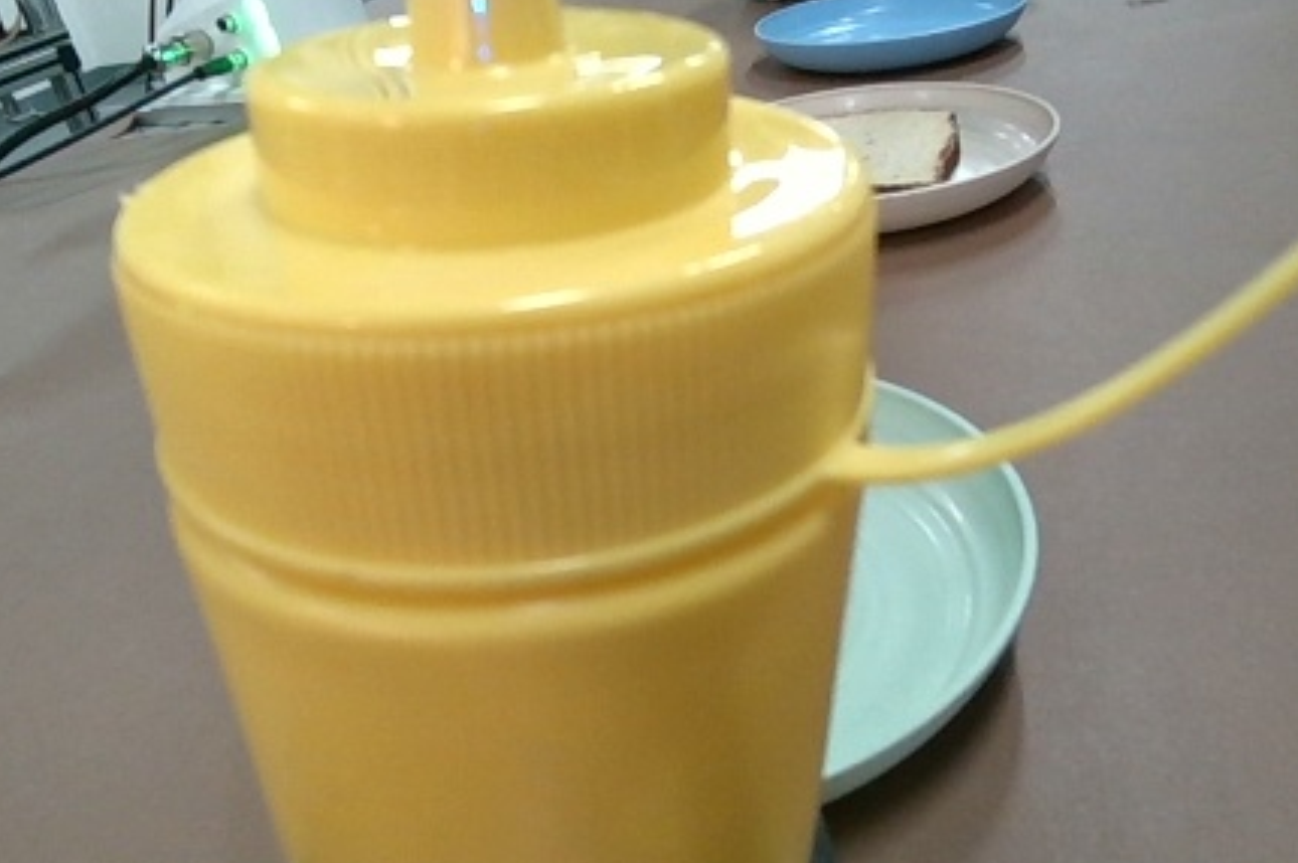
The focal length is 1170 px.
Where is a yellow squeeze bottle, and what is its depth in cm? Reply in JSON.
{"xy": [502, 393], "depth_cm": 7.1}
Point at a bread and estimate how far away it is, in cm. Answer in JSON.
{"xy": [913, 146], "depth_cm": 59.4}
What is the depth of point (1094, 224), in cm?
51.3
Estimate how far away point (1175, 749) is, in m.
0.252
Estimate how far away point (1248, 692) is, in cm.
26.3
